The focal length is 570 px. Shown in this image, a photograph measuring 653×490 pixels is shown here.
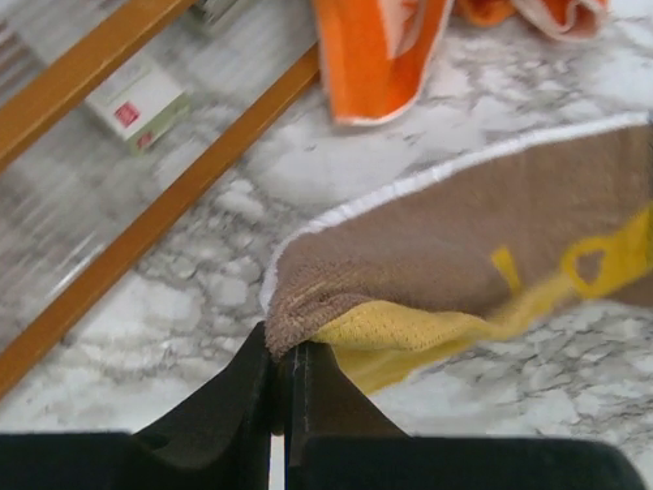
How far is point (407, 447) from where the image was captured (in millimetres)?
33

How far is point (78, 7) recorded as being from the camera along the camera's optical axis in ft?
1.26

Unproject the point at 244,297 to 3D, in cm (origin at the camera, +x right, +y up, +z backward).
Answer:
(-6.0, -3.9, -41.1)

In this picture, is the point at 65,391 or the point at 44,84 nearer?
the point at 44,84

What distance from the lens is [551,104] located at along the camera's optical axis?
50.5cm

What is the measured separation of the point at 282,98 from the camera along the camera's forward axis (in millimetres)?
429

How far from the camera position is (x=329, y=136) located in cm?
45.5

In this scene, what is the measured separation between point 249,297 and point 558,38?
34.8cm

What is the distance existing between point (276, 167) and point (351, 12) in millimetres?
128

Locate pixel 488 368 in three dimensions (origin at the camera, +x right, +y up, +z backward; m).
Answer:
(0.125, -0.095, -0.436)

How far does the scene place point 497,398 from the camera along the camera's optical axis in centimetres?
43.2

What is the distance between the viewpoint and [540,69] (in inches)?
20.14

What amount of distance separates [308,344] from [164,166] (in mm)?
331

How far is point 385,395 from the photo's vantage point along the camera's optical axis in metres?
0.41

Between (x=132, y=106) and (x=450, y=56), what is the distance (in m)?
0.27

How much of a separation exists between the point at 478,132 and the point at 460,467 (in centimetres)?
47.9

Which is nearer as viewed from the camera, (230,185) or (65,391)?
(65,391)

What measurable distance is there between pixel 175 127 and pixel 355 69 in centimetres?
14.3

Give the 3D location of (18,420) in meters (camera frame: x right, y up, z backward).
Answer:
(-0.203, -0.116, -0.362)

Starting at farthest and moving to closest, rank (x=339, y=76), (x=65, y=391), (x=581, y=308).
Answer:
1. (x=581, y=308)
2. (x=339, y=76)
3. (x=65, y=391)

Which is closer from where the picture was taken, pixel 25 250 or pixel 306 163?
pixel 25 250

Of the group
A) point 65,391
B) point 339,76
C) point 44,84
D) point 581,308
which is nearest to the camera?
point 44,84

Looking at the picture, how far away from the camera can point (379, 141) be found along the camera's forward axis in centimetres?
46.3
